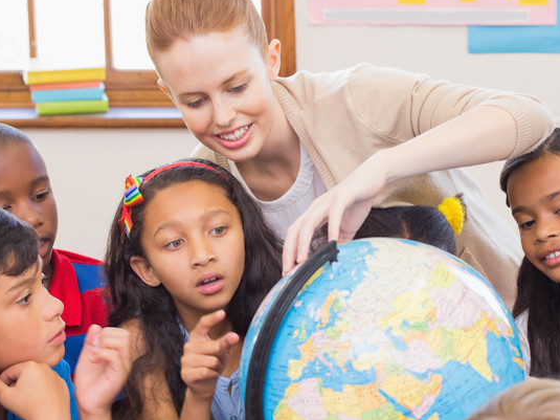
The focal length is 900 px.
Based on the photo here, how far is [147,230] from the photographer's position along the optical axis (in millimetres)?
1973

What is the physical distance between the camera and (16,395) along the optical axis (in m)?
1.76

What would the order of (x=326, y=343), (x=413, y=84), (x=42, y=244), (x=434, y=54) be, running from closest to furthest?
(x=326, y=343) → (x=413, y=84) → (x=42, y=244) → (x=434, y=54)

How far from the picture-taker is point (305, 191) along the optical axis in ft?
7.07

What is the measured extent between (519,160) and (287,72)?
1758 mm

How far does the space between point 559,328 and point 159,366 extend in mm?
927

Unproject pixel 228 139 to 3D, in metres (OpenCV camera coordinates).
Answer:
(-0.12, -0.16, 2.03)

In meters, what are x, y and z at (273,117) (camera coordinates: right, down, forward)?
(-0.01, -0.21, 2.08)

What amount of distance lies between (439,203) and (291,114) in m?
0.41

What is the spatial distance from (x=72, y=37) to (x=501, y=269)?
250 cm

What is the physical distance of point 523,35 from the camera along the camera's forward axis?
3.55 meters

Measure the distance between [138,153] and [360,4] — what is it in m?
1.10

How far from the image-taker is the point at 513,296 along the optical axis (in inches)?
90.0

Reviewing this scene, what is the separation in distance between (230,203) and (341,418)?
81 cm

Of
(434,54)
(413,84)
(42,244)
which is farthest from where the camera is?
(434,54)

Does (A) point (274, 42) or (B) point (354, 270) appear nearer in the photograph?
(B) point (354, 270)

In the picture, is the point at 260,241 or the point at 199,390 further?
the point at 260,241

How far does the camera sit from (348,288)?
1.36 metres

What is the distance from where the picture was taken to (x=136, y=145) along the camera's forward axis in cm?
375

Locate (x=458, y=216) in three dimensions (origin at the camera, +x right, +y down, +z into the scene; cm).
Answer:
(39, 1, 196)

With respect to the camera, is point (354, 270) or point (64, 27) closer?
point (354, 270)

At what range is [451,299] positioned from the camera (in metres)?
1.36

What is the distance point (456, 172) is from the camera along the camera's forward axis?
2.23 metres
